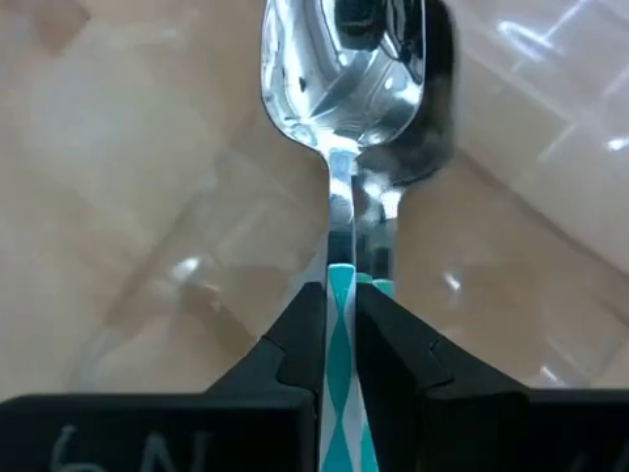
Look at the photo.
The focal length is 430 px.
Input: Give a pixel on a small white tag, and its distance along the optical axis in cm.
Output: not in view
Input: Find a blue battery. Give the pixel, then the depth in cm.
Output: can't see any blue battery
Input: Quick one: the silver-bowled spoon at (341, 79) or the spot at (557, 36), which is farther out from the camera?
Output: the spot at (557, 36)
